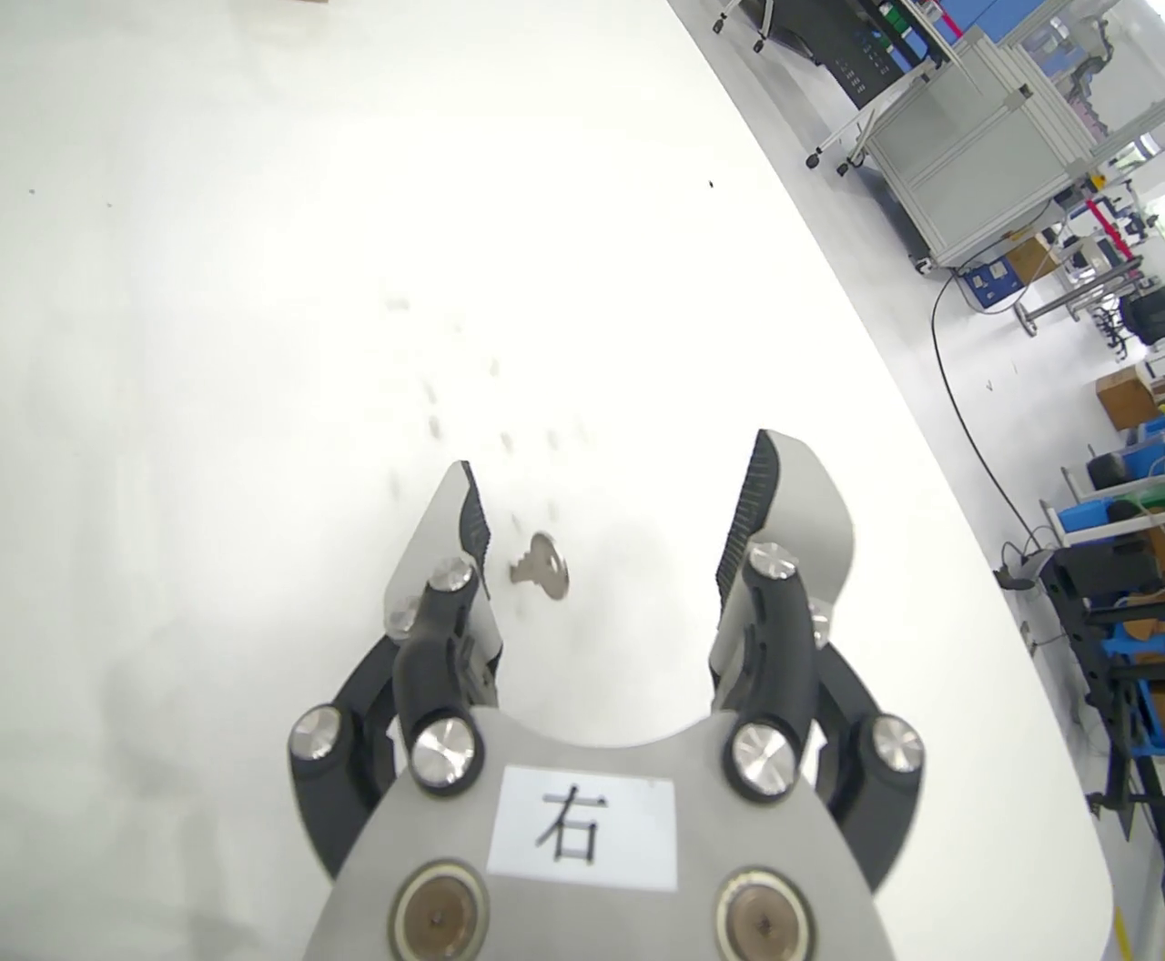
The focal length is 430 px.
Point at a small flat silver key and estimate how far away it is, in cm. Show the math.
Position in the image: (541, 564)
Edges: (535, 586), (554, 540)
Span in pixels = sqrt((554 - 535)**2 + (586 - 540)**2) = 50 px
True span ~ 1.7 cm
Depth = focal length * true span / span in pixels = 430 * 1.7 / 50 = 14.6 cm
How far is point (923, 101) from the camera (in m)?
2.239
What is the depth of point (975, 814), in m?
0.198
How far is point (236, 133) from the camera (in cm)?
15.4
